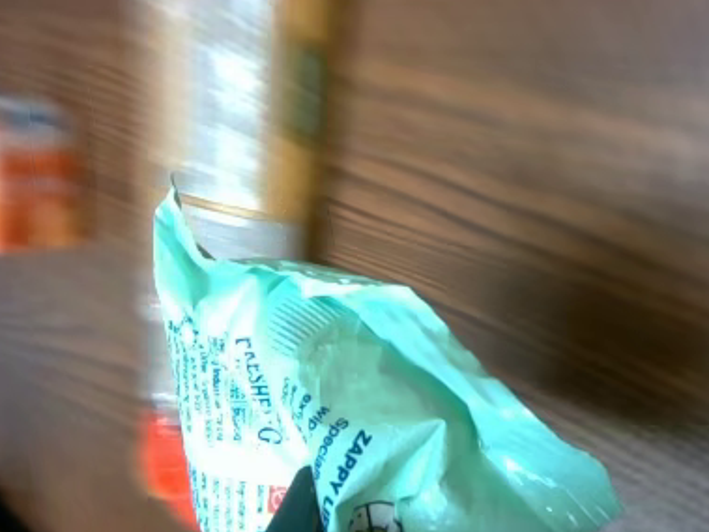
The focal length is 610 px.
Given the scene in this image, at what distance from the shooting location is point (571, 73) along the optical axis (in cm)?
16.3

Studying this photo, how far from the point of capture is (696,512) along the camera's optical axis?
15.7 centimetres

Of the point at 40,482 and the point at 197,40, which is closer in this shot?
the point at 197,40

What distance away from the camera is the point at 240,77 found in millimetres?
198

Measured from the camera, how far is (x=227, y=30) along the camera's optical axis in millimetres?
196

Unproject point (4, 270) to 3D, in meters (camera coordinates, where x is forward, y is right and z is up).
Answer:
(0.417, -0.234, -0.003)

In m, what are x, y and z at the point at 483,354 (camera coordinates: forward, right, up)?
(0.193, 0.042, -0.029)

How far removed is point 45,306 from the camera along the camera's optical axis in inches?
15.17

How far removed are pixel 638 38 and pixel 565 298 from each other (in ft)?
0.234

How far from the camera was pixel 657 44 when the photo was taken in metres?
0.148

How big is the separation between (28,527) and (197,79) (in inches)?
16.43

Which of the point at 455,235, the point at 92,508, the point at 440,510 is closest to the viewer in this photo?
the point at 440,510

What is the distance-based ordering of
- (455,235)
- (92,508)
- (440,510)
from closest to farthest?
(440,510) → (455,235) → (92,508)

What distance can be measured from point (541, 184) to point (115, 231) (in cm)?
23.2

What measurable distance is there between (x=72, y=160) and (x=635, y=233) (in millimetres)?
281

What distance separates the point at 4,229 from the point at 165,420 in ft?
0.429

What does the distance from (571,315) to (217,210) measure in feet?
0.399

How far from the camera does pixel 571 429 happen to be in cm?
17.7

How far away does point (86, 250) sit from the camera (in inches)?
13.49

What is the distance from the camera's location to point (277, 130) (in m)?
0.201

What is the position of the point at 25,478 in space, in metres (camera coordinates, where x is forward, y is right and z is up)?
(0.453, -0.243, -0.157)

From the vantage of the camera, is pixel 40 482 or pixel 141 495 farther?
pixel 40 482

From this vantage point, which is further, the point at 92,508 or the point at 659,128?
the point at 92,508
